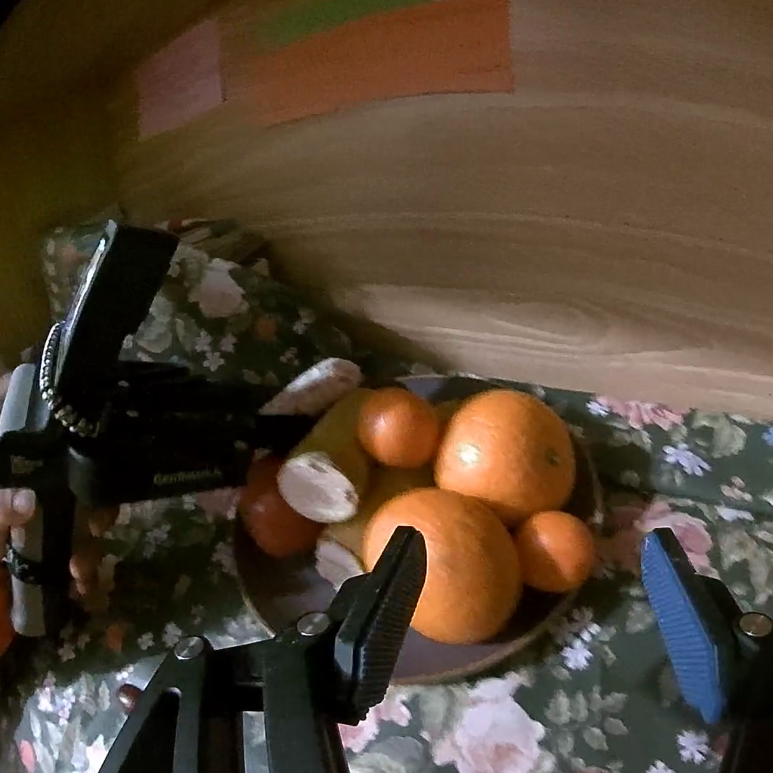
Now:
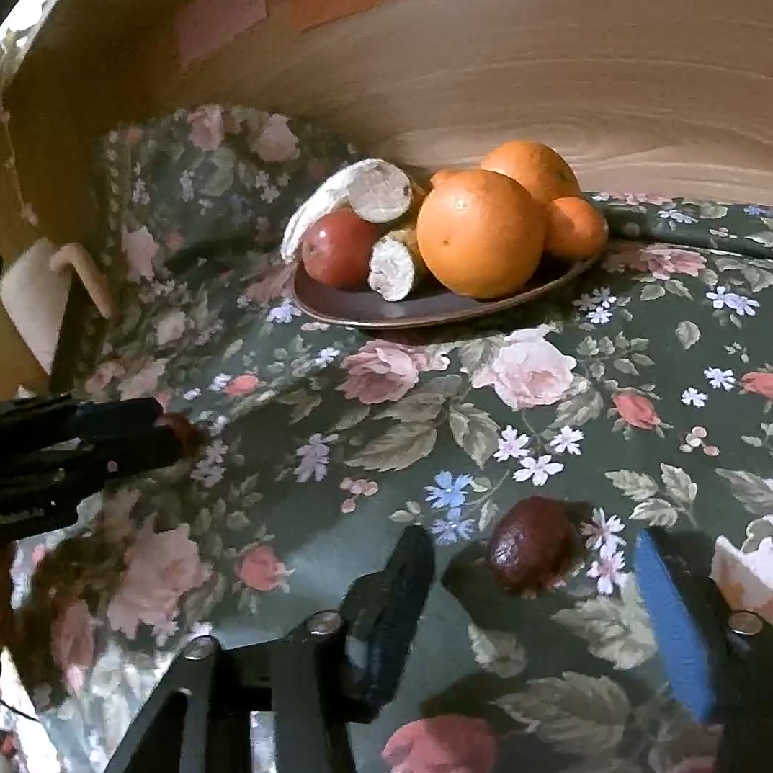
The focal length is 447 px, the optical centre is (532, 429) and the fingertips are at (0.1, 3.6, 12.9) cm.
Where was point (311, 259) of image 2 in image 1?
[249, 523]
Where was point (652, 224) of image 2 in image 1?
[655, 473]
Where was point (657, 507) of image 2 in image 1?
out of view
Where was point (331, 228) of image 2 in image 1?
[268, 509]
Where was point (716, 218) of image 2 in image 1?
[731, 455]
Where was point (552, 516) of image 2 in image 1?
out of view
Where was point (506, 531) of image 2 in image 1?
out of view
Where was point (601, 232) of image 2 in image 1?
[588, 558]
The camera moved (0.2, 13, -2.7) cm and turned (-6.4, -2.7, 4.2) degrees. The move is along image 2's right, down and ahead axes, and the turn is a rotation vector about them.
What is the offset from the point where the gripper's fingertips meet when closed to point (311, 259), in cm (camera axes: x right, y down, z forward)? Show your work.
Match in image 1: (249, 523)
Lens distortion: too large to triangulate
Depth ~ 21.8 cm
Right of the camera ~ -12.6 cm
Down from the camera ~ -9.6 cm
Offset = (right, down, depth) - fingertips = (-12.6, -9.6, 21.8) - (0.1, 3.6, 12.9) = (-12.7, -13.2, 8.9) cm
Between the fingers? no
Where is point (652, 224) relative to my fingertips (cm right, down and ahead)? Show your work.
Match in image 1: (655, 473)
Lens distortion: too large to triangulate
Depth ~ 26.8 cm
Right of the camera ~ 8.0 cm
Down from the camera ~ -13.7 cm
Offset = (right, down, depth) - fingertips = (8.0, -13.7, 26.8) - (0.1, 3.6, 12.9) = (7.9, -17.3, 13.9) cm
Between the fingers? no
